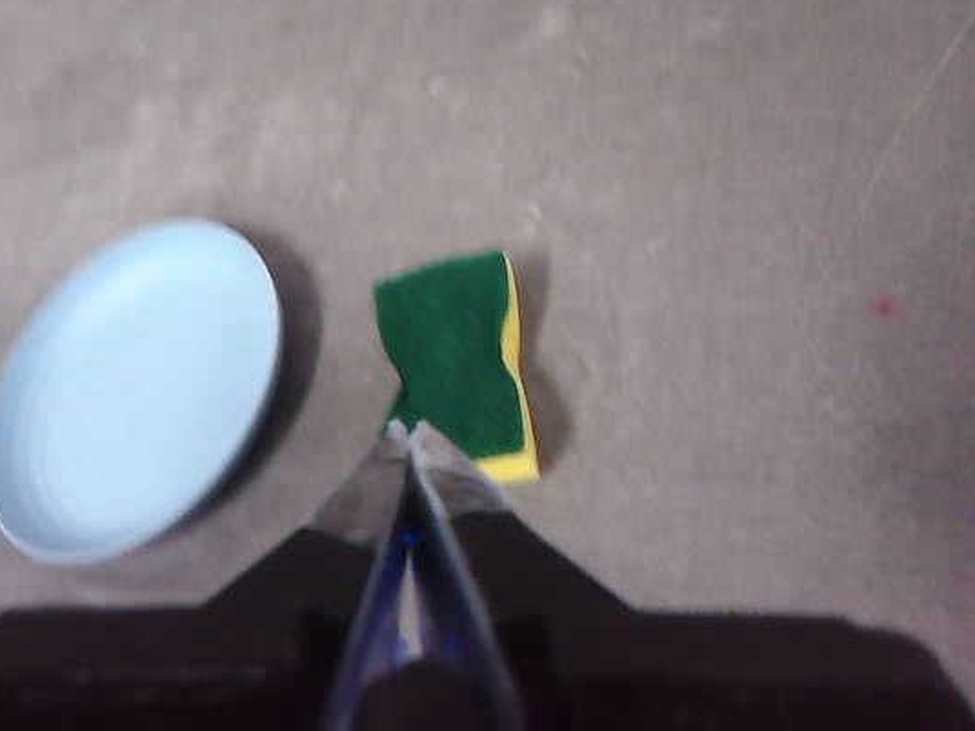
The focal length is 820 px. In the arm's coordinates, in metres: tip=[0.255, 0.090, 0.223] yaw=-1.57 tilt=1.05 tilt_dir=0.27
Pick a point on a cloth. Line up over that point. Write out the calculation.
Cloth: pixel (677, 80)
Going straight down, the gripper lands at: (651, 687)
Gap right in the image: about 0.059 m
Gap up in the image: about 0.270 m
Image right, in the arm's axes = (cos(yaw), sin(yaw)) = (cos(-1.57), sin(-1.57)) = (0.001, -1.000)
Image up, in the arm's axes = (-sin(yaw), cos(yaw)) = (1.000, 0.001)
Move = gap right * image right + gap up * image up = 0.059 * (0.001, -1.000) + 0.270 * (1.000, 0.001) = (0.270, -0.059) m
Goal = tip + move = (0.255, 0.090) + (0.270, -0.059) = (0.525, 0.031) m
Distance to move = sqrt(0.270^2 + (-0.059)^2) = 0.276 m
Lined up to begin with (within 0.02 m)? 0.276 >= 0.02, so no
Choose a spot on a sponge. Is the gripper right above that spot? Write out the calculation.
Sponge: pixel (446, 317)
Going straight down, the gripper lands at: (651, 687)
Gap right in the image: about -0.060 m
Gap up in the image: about 0.147 m
Image right, in the arm's axes = (cos(yaw), sin(yaw)) = (cos(-1.57), sin(-1.57)) = (0.001, -1.000)
Image up, in the arm's axes = (-sin(yaw), cos(yaw)) = (1.000, 0.001)
Move = gap right * image right + gap up * image up = -0.060 * (0.001, -1.000) + 0.147 * (1.000, 0.001) = (0.147, 0.060) m
Goal = tip + move = (0.255, 0.090) + (0.147, 0.060) = (0.402, 0.150) m
Distance to move = sqrt(0.147^2 + 0.060^2) = 0.159 m
Lined up (within 0.02 m)? 0.159 >= 0.02, so no
